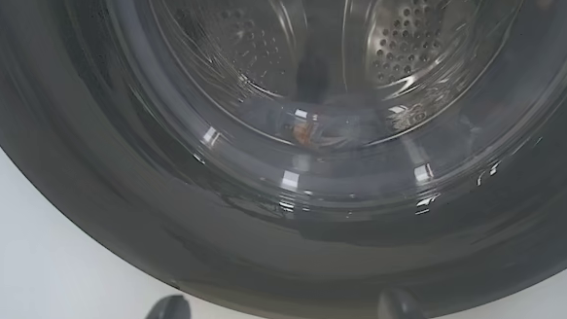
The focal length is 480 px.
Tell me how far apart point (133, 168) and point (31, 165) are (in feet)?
0.21

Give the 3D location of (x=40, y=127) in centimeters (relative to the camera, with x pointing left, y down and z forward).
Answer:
(15.2, -1.9, 30.7)

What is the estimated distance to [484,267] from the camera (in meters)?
0.34

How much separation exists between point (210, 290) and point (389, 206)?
153mm

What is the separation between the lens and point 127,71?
319 millimetres

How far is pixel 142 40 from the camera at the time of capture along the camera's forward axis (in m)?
0.32

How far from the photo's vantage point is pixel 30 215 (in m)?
0.38

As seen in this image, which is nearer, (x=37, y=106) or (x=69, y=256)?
(x=37, y=106)

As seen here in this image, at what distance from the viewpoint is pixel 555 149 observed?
1.007 ft

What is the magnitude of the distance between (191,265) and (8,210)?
6.04 inches

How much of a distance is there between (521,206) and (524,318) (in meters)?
0.18

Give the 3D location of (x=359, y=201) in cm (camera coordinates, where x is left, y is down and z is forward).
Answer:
(-5.7, 3.2, 35.3)

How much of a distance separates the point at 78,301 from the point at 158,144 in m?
0.20

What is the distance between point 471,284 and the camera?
13.60 inches

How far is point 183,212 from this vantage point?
13.41 inches

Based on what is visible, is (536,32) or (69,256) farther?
(69,256)

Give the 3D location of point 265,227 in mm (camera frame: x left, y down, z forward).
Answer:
(12, 50, 347)

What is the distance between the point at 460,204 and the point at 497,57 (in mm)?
101

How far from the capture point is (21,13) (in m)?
0.28

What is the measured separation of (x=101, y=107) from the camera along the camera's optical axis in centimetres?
31.3
